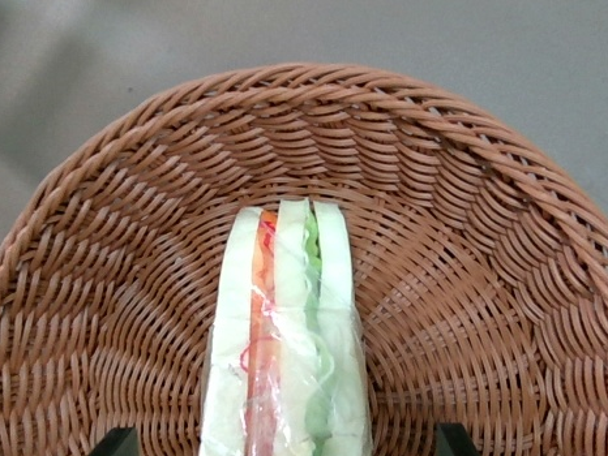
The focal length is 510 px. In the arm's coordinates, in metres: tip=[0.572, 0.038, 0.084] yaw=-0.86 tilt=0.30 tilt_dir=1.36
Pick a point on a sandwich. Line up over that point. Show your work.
Sandwich: pixel (282, 369)
Spot straight below the gripper: (284, 409)
Gap right in the picture ~ 0.000 m
Gap up in the picture ~ 0.013 m
Picture right, in the arm's axes = (cos(yaw), sin(yaw)) = (cos(-0.86), sin(-0.86)) = (0.652, -0.758)
Picture up, in the arm's axes = (-sin(yaw), cos(yaw)) = (0.758, 0.652)
Move = gap right * picture right + gap up * picture up = 0.000 * (0.652, -0.758) + 0.013 * (0.758, 0.652) = (0.010, 0.008) m
New position = tip + move = (0.572, 0.038) + (0.010, 0.008) = (0.582, 0.046) m
Length of the move = sqrt(0.010**2 + 0.008**2) = 0.013 m
Lined up already (within 0.02 m)? 0.013 < 0.02, so yes
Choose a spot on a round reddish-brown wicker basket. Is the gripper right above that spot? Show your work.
Round reddish-brown wicker basket: pixel (501, 253)
Spot straight below the gripper: (284, 409)
Gap right in the picture ~ 0.080 m
Gap up in the picture ~ 0.053 m
Picture right, in the arm's axes = (cos(yaw), sin(yaw)) = (cos(-0.86), sin(-0.86)) = (0.652, -0.758)
Picture up, in the arm's axes = (-sin(yaw), cos(yaw)) = (0.758, 0.652)
Move = gap right * picture right + gap up * picture up = 0.080 * (0.652, -0.758) + 0.053 * (0.758, 0.652) = (0.092, -0.026) m
New position = tip + move = (0.572, 0.038) + (0.092, -0.026) = (0.664, 0.012) m
Length of the move = sqrt(0.092**2 + (-0.026)**2) = 0.096 m
Lined up (within 0.02 m)? 0.096 >= 0.02, so no
